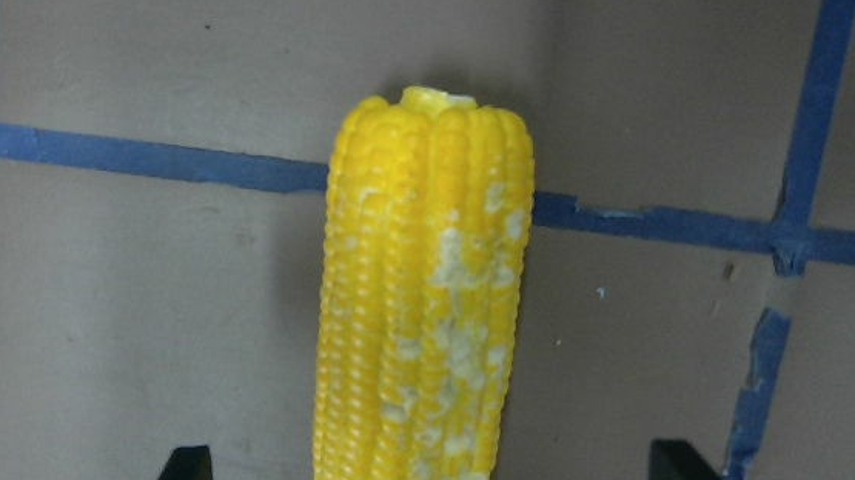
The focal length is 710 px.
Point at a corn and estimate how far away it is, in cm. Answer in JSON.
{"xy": [432, 170], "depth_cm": 16.1}
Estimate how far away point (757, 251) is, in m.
0.205
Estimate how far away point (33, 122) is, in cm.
20.7
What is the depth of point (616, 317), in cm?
21.1
